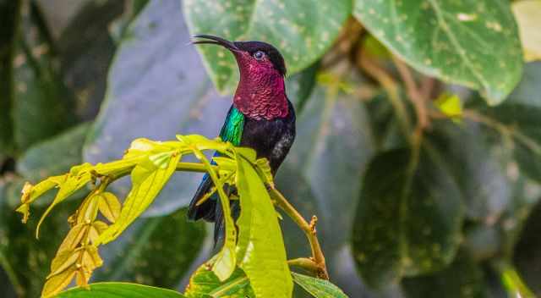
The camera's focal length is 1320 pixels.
How far does the camera sit from the hummingbird located at (250, 119)? In cm, please.
58.0

What's the minimum gripper opening that fits around the hummingbird located at (250, 119)? In cm, please.
3.0

